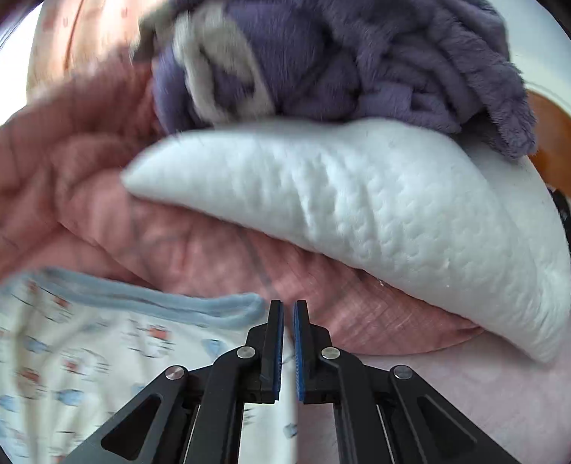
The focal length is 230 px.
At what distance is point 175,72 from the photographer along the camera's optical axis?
0.155 metres

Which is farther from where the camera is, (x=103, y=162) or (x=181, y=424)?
(x=103, y=162)

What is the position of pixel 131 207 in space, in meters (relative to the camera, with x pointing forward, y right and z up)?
(0.166, -0.131, 0.023)

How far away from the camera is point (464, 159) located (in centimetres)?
11.2

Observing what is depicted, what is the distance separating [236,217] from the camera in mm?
143

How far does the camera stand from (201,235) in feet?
0.540

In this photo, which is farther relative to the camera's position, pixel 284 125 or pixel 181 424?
pixel 284 125

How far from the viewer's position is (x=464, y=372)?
0.422 ft

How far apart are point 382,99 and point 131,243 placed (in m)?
0.238

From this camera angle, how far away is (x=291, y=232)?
0.132m

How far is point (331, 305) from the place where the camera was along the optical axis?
5.58 inches

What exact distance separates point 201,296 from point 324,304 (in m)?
0.086

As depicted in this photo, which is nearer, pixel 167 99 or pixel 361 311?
pixel 361 311

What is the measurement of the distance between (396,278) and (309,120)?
0.135 meters

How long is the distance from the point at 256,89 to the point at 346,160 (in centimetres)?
10.9

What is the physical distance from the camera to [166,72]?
0.155m

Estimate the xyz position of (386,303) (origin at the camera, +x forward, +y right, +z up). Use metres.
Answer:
(0.139, 0.067, -0.047)

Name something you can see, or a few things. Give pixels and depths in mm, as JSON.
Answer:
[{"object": "purple robe", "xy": [365, 56], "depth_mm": 142}, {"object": "white pillow", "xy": [384, 219], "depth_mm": 111}]
